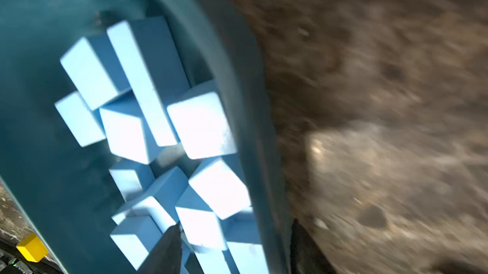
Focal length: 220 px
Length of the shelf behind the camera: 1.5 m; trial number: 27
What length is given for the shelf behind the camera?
1.5 m
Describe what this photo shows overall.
A dark blue-grey container holds a pile of pale blue blocks, most of them short and one noticeably longer. It rests on a mottled brown surface, with a small yellow object at the lower left. Dark gripper tips poke in at the bottom edge.
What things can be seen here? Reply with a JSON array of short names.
["pale blue blocks", "dark blue-grey container", "mottled brown surface", "small yellow object", "dark gripper tips"]
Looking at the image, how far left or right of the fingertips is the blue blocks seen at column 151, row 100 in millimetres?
39 millimeters to the left
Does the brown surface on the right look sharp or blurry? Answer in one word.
Blurry
